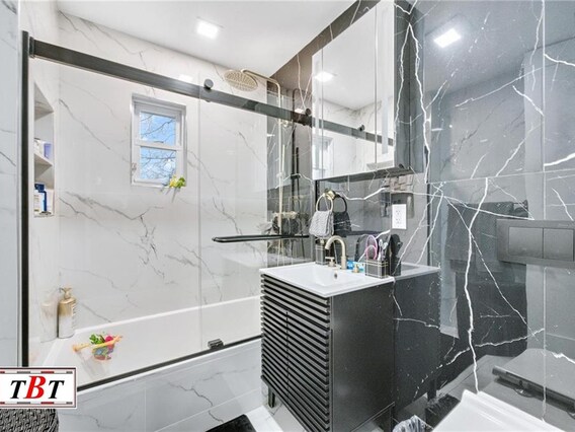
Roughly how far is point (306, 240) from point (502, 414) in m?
1.40

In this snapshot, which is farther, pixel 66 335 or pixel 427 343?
pixel 66 335

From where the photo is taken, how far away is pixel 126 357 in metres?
1.91

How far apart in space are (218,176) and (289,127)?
72 cm

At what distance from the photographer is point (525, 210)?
968 millimetres

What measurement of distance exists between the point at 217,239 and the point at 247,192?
48 centimetres

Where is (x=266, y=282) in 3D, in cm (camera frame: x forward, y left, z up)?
(166, 12, -40)

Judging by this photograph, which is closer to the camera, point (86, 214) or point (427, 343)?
point (427, 343)

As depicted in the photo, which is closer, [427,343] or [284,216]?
[427,343]

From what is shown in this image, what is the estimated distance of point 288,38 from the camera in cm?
208

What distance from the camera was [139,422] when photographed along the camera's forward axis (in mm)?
1441

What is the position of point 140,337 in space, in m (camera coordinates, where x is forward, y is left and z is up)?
(2.08, 1.08, -0.89)

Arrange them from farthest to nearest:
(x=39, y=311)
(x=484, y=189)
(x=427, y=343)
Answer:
(x=39, y=311) → (x=427, y=343) → (x=484, y=189)

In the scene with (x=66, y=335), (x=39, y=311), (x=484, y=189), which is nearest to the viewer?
(x=484, y=189)

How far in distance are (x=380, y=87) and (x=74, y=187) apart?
6.85 ft

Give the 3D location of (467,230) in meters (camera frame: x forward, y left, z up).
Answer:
(1.14, -0.77, -0.06)

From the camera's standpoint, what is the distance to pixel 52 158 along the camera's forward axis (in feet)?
5.84

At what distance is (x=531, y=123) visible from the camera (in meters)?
0.96

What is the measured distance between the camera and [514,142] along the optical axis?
100 centimetres

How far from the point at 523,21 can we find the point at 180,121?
7.23ft

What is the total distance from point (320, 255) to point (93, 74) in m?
2.00

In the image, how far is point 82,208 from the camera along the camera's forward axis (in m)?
2.00

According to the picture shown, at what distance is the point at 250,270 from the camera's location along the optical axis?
88.5 inches
